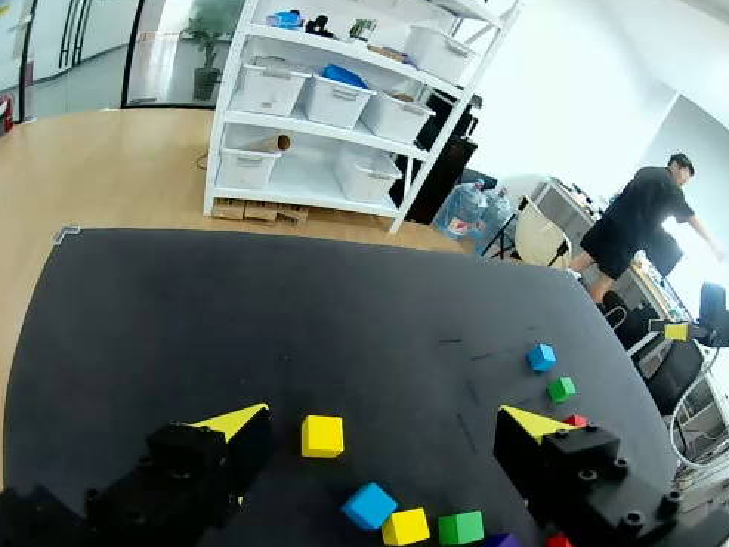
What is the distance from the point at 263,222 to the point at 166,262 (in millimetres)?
1363

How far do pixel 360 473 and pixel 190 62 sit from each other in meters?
3.408

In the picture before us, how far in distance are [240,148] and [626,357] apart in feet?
5.640

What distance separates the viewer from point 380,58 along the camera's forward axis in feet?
3.820

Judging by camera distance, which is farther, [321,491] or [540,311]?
[540,311]

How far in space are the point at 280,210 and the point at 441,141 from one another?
957 mm

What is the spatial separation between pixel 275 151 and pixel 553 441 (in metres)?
1.498

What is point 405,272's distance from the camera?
0.471 meters

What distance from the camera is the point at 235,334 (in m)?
0.294

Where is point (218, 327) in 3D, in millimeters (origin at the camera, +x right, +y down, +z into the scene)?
(-151, 53, 291)

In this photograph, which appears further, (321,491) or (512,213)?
(512,213)

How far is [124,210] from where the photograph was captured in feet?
4.242

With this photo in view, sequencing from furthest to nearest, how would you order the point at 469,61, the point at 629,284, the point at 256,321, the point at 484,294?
1. the point at 629,284
2. the point at 469,61
3. the point at 484,294
4. the point at 256,321

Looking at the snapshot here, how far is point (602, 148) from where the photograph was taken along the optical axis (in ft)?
8.052

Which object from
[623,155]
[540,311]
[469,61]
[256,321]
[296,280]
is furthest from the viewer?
[623,155]

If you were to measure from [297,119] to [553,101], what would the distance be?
232.7 cm

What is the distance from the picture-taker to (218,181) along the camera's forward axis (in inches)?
55.23

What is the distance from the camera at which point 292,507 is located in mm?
195

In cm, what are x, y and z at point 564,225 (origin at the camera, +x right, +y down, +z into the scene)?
(229.0, -60.0, 304.4)

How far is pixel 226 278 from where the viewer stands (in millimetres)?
338

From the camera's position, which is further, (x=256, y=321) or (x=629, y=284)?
(x=629, y=284)

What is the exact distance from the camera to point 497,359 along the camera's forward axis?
40.9 centimetres

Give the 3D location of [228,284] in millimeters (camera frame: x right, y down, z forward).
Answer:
(-156, 11, 334)
